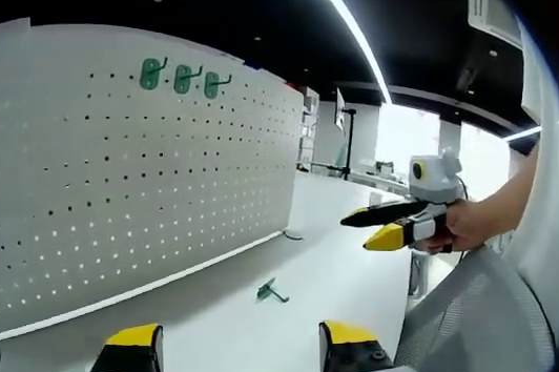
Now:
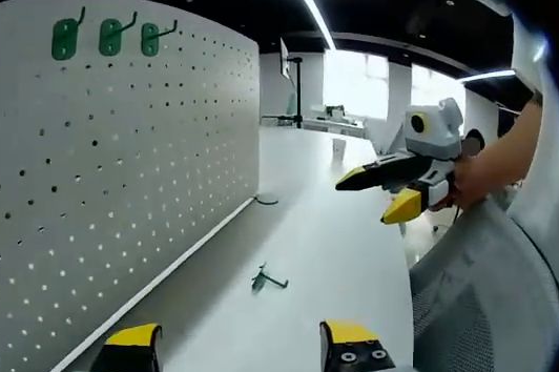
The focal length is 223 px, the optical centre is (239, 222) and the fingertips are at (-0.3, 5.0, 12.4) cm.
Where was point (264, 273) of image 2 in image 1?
[271, 287]
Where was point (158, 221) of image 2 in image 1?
[183, 228]
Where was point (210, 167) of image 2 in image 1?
[246, 195]
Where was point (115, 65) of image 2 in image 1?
[184, 101]
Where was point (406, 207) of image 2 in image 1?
[387, 237]
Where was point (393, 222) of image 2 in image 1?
[375, 249]
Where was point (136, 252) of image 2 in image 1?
[157, 248]
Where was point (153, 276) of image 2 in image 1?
[170, 273]
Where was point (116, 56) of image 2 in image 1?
[185, 94]
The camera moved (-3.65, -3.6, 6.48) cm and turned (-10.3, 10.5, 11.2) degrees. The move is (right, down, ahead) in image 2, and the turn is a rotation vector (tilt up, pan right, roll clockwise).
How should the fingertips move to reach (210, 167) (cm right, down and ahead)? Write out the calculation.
Match in image 1: (246, 195)
Lens distortion: small
With the camera's turn undone = (246, 195) rotated by (10.3, -10.5, -11.2) degrees = (195, 156)
Parallax in x = 195 - 210 = -15 px
Pixels from centre = 195 - 239 = -44 px
Depth = (focal length * move right - pixels from centre * move ahead) / parallax = (223 * (-3.65) - (-44) * 6.48) / (-15) = (-813.95 - (-285.12)) / (-15) = -528.83 / (-15) = 35.3 cm
Right of the camera: about -4.7 cm
Down from the camera: about -8.9 cm
Offset = (right, down, depth) - fingertips = (-4.7, -8.9, 35.3) - (-0.3, 5.0, 12.4) = (-4.4, -13.9, 22.9) cm
Between the fingers? no
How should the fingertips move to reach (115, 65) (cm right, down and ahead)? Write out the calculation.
Match in image 1: (184, 101)
Lens distortion: too large to triangulate
Estimated depth: about 15.1 cm
Right of the camera: about -12.2 cm
Down from the camera: about -15.3 cm
Offset = (right, down, depth) - fingertips = (-12.2, -15.3, 15.1) - (-0.3, 5.0, 12.4) = (-11.9, -20.3, 2.7) cm
Between the fingers? no
